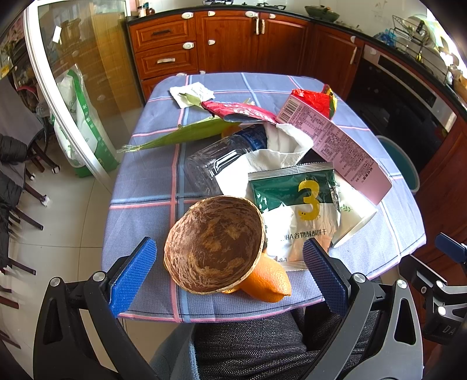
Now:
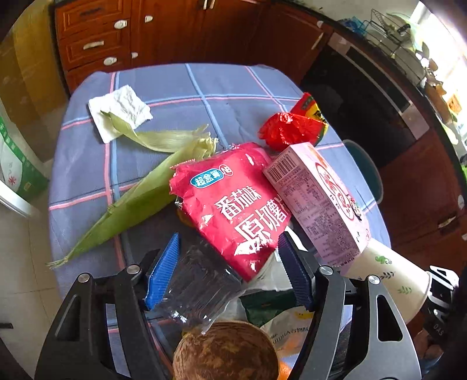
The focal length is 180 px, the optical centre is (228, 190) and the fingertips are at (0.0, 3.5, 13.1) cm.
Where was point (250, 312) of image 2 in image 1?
[258, 194]
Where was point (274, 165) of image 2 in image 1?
[282, 111]
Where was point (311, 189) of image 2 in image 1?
[314, 119]
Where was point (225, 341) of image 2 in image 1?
[229, 224]
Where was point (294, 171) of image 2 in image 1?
[298, 110]
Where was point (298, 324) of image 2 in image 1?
[302, 226]
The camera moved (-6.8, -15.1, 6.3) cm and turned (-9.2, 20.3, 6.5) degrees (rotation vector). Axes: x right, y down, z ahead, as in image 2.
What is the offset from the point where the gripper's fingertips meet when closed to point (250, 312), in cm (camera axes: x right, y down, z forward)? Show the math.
Match in image 1: (258, 194)
Lens distortion: too large to triangulate
Estimated depth ~ 14.5 cm
Right of the camera ~ 2.2 cm
Down from the camera ~ 12.0 cm
Offset = (right, down, depth) - fingertips = (2.2, 12.0, 14.5) - (0.0, 3.5, 13.1) = (2.2, 8.5, 1.4) cm
Is that point where the fingertips would close? no
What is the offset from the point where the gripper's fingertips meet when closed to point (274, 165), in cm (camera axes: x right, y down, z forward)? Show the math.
Match in image 1: (282, 111)
Lens distortion: too large to triangulate
Estimated depth ~ 18.2 cm
Right of the camera = (x - centre x) * depth / focal length = (274 - 228) * 18.2 / 180 = 4.7 cm
Down from the camera = (y - centre y) * depth / focal length = (165 - 190) * 18.2 / 180 = -2.5 cm
Offset = (right, down, depth) - fingertips = (4.7, -2.5, 18.2) - (0.0, 3.5, 13.1) = (4.7, -6.0, 5.1) cm
Is that point where the fingertips would close? no
